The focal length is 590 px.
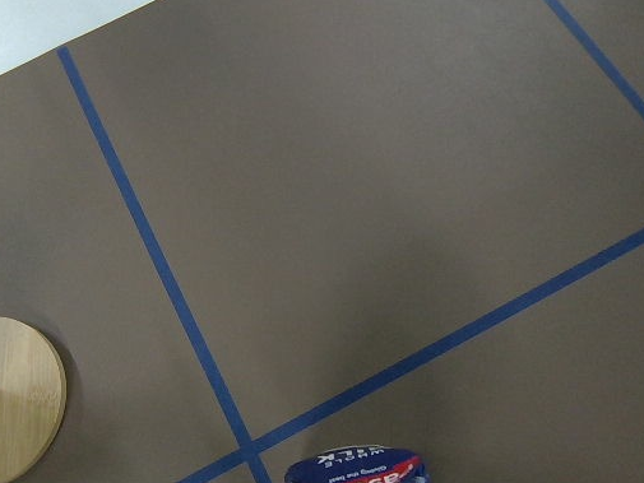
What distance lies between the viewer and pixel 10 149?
0.515 metres

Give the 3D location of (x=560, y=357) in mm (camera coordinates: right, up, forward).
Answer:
(172, -84, 435)

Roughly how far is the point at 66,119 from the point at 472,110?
1.157ft

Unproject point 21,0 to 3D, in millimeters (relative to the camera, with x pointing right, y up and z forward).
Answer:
(-360, 289, 703)

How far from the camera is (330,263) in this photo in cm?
46.7

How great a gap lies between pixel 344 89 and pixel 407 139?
0.071 metres

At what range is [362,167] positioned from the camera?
1.618 feet

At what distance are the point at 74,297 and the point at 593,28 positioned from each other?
19.33 inches

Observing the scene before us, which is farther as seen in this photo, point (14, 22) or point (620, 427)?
point (14, 22)

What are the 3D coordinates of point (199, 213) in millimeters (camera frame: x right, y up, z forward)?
(-101, 23, 486)

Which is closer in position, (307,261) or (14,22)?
(307,261)

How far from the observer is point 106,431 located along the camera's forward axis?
1.414 ft

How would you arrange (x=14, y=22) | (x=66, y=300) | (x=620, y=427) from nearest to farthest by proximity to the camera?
(x=620, y=427), (x=66, y=300), (x=14, y=22)

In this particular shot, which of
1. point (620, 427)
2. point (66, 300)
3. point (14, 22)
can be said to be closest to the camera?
point (620, 427)

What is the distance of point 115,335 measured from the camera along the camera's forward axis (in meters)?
0.455

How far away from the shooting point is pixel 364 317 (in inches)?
17.76

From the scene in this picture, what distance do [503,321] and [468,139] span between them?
15.3 cm

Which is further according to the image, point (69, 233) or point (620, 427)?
point (69, 233)

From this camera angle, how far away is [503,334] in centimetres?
44.3

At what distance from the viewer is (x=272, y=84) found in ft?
1.718

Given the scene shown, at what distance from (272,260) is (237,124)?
12.8 centimetres

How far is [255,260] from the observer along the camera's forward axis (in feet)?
1.542

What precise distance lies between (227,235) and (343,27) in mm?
218
